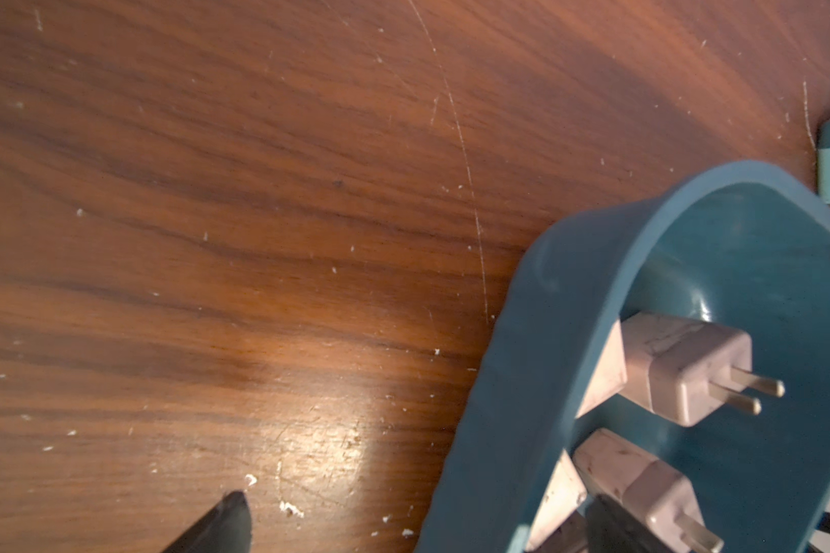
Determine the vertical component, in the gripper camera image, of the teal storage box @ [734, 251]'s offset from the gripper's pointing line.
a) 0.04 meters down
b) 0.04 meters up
b

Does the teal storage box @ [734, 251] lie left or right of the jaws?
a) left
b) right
b

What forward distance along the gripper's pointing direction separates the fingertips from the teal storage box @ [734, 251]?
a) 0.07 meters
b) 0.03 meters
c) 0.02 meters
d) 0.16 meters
a

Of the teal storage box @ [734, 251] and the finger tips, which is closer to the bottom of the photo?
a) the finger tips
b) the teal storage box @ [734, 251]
a

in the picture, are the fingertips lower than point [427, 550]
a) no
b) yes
a

